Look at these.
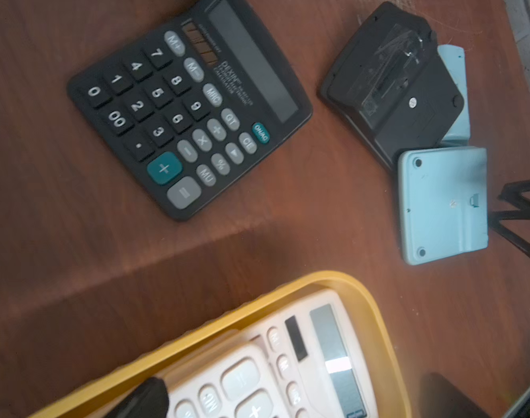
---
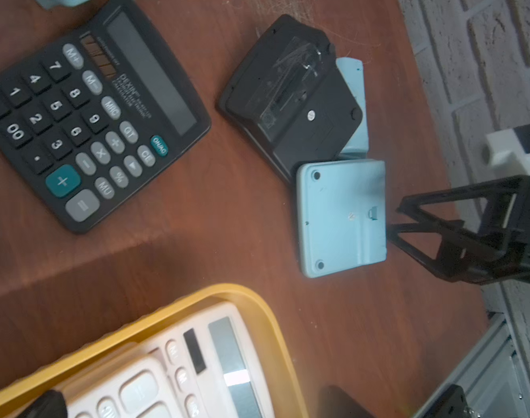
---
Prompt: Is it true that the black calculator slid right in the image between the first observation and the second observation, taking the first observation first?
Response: No.

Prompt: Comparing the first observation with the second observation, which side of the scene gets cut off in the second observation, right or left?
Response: Left.

